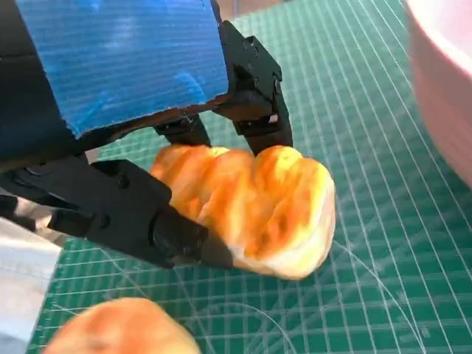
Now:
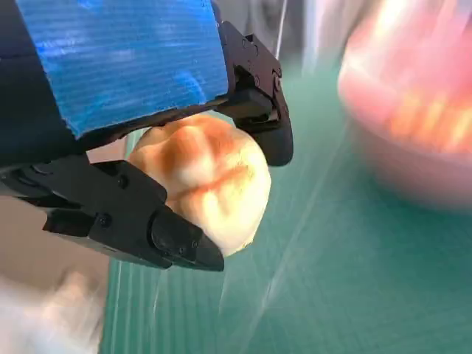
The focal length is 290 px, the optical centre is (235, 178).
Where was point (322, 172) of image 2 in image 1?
[388, 143]
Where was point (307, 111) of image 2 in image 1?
[382, 34]
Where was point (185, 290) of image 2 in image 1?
hidden
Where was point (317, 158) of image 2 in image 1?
[384, 116]
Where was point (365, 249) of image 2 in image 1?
[444, 311]
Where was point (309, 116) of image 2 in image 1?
[384, 43]
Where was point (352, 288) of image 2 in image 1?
out of view
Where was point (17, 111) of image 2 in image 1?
on the gripper
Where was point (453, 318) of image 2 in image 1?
out of view
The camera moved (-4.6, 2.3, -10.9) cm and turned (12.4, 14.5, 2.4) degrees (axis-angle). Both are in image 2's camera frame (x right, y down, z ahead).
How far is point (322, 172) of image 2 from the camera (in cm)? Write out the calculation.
Match in image 1: (388, 143)
Lens distortion: small
Corrected for the turn = (388, 143) rotated by (-12.4, -14.5, -2.4) degrees = (303, 202)
Parallax in y = 202 - 172 = 30 px
Pixels from centre = 202 - 178 = 24 px
Depth = (focal length * move down - pixels from centre * move ahead) / parallax = (290 * 2.3 - 24 * (-10.9)) / 30 = (667 - (-261.6)) / 30 = 928.6 / 30 = 31.0 cm
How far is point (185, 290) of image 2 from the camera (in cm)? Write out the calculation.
Match in image 1: hidden, so can't triangulate
Depth ~ 23.2 cm
